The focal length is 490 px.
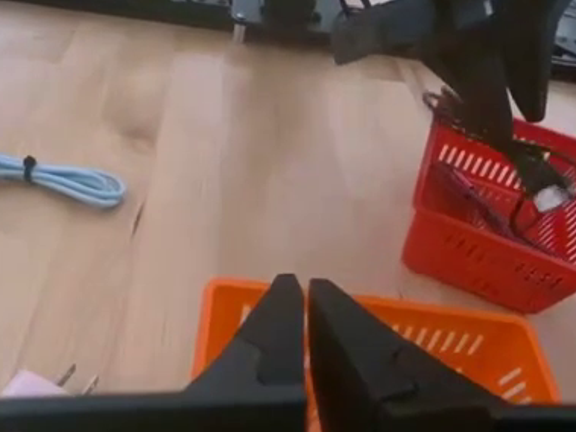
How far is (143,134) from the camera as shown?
0.373 m

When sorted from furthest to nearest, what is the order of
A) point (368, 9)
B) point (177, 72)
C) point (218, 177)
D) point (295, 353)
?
point (177, 72), point (218, 177), point (368, 9), point (295, 353)

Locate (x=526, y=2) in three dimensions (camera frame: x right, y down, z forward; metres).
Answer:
(0.134, -0.120, 0.284)

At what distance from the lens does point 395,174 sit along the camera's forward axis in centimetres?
40.0

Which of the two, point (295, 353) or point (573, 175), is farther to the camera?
point (573, 175)

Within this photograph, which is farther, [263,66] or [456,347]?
[263,66]

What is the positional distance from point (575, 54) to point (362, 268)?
1.594 feet

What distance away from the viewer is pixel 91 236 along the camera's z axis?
29.1 centimetres

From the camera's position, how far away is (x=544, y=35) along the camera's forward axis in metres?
0.292

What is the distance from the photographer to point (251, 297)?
219 millimetres

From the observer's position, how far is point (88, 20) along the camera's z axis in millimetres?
488

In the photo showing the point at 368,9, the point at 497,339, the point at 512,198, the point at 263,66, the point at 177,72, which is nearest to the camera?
the point at 497,339

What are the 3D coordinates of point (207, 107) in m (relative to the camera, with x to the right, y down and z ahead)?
(-0.068, -0.091, 0.416)

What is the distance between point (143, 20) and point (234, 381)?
1.710 ft

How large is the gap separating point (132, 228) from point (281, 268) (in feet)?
0.312

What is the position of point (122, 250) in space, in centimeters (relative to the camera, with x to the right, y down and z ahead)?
(-9.8, 2.0, 28.8)

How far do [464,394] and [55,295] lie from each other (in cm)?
24.4

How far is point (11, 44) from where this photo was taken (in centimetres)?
43.0

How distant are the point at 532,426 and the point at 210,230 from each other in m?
0.285

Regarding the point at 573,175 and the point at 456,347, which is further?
the point at 573,175

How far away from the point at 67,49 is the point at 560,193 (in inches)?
16.30

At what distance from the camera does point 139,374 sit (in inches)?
9.26

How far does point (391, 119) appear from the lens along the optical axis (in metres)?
0.464
